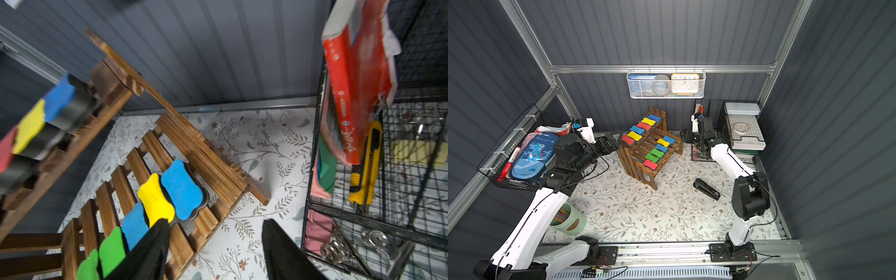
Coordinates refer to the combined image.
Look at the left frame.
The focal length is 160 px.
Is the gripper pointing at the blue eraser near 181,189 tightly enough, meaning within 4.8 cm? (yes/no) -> No.
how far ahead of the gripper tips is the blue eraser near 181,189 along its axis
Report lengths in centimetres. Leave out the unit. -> 8.5
